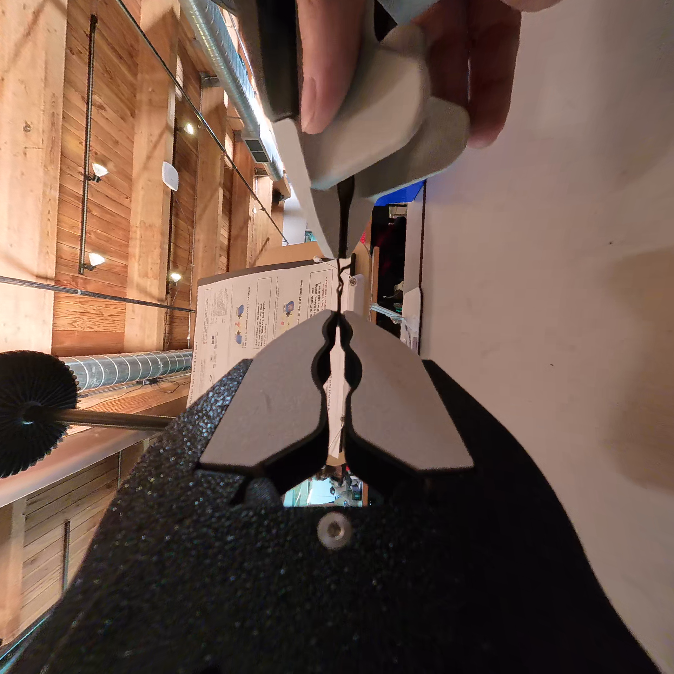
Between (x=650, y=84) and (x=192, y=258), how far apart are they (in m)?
5.148

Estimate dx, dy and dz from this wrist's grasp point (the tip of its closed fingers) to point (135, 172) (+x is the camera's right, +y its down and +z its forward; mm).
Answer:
(-2312, -1875, 3099)

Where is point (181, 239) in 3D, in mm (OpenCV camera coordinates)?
(-2310, -1443, 4205)

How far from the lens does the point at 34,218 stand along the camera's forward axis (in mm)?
2005

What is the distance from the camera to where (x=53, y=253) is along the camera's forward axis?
82.88 inches

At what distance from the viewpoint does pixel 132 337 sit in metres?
3.260

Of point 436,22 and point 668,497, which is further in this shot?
point 436,22

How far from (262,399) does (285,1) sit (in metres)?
0.122

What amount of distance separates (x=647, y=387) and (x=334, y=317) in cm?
11.0

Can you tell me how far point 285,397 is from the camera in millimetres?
80

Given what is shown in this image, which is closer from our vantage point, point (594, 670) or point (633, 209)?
point (594, 670)

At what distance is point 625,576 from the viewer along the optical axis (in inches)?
3.76

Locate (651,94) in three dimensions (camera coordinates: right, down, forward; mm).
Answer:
(106, -82, 95)

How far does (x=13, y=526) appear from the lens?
2.027 meters

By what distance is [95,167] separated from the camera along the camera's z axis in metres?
2.630

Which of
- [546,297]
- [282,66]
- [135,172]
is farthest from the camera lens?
[135,172]

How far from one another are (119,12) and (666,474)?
5062 mm

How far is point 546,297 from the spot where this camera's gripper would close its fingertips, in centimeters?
10.7

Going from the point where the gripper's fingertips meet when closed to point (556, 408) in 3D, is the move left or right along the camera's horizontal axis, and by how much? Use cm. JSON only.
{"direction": "right", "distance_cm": 10.3}

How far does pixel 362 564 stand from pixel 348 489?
3.650 meters

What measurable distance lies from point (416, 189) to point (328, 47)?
44.7 centimetres

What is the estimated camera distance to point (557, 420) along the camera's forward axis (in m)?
0.131

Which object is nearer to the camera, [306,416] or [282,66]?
[306,416]

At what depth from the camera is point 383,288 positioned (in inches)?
67.67

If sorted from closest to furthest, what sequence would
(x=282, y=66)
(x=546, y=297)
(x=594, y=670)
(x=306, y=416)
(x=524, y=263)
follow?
(x=594, y=670)
(x=306, y=416)
(x=282, y=66)
(x=546, y=297)
(x=524, y=263)

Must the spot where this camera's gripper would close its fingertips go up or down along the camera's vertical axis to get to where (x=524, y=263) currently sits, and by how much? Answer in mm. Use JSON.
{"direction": "up", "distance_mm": 32}

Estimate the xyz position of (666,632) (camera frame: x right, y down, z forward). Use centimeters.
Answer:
(9.6, 8.6, 8.2)
